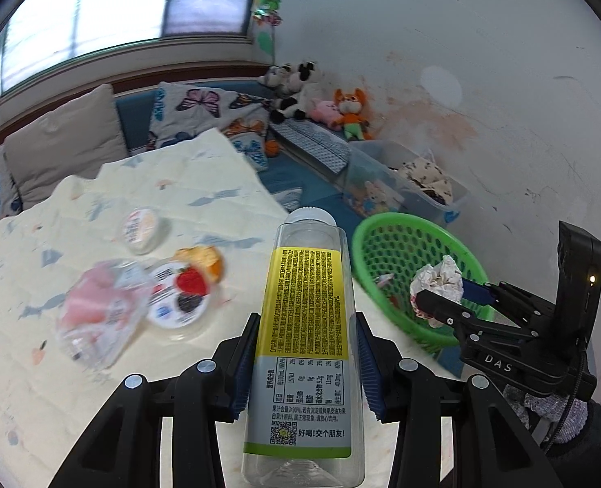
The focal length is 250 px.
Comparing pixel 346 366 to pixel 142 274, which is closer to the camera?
pixel 346 366

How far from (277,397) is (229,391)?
1.8cm

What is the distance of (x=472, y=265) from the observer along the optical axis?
0.393m

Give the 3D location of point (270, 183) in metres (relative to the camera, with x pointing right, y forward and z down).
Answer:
(-0.123, 1.026, -0.251)

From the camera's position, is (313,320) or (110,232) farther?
(110,232)

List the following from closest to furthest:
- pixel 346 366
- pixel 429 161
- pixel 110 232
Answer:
pixel 346 366 < pixel 110 232 < pixel 429 161

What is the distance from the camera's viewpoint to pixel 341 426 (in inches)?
2.74

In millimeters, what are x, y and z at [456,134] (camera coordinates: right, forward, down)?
(598, 772, -432)

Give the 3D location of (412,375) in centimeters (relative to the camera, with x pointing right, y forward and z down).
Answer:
(3.7, 6.9, 4.3)

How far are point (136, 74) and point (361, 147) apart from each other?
4.236 ft

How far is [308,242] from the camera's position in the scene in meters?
0.134

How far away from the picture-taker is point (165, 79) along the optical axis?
40.99 inches

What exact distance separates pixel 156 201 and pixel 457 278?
419 millimetres

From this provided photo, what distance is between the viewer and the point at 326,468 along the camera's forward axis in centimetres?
5.9

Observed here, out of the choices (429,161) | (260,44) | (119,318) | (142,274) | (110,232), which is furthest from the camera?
(260,44)

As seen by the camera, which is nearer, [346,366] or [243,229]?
[346,366]

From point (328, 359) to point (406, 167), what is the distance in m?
0.877

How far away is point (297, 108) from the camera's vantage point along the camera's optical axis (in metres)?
1.141

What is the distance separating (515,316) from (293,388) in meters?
0.212

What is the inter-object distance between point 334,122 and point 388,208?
548 millimetres

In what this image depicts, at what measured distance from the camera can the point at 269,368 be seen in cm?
8.5

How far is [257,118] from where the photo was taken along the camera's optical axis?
1.135m

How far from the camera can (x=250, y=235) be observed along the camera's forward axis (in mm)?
341
